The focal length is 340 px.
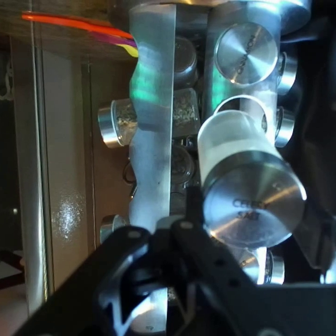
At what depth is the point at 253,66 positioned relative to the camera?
10.13 inches

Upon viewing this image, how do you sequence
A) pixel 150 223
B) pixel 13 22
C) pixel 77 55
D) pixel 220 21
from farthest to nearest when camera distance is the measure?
1. pixel 77 55
2. pixel 13 22
3. pixel 150 223
4. pixel 220 21

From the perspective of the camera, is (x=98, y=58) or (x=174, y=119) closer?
(x=174, y=119)

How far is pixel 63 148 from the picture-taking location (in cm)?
89.8

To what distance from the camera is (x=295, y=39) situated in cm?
36.6

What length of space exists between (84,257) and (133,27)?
2.460 feet

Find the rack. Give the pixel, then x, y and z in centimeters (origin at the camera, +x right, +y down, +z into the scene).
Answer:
(151, 140), at (-1.4, -2.4, 30.4)

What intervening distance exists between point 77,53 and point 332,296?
2.255ft

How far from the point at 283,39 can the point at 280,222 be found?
29.1 cm

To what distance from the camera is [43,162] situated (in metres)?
0.92

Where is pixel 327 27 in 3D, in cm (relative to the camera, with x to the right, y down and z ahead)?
(16.0, -14.1, 33.6)

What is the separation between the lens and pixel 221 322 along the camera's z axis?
0.08m

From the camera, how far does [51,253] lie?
95.1 cm

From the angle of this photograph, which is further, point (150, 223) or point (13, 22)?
point (13, 22)

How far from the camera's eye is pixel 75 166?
35.36 inches

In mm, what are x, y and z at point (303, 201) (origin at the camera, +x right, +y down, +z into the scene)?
(58, 15, 145)

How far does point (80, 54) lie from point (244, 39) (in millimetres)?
521

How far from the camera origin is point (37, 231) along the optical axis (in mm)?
951
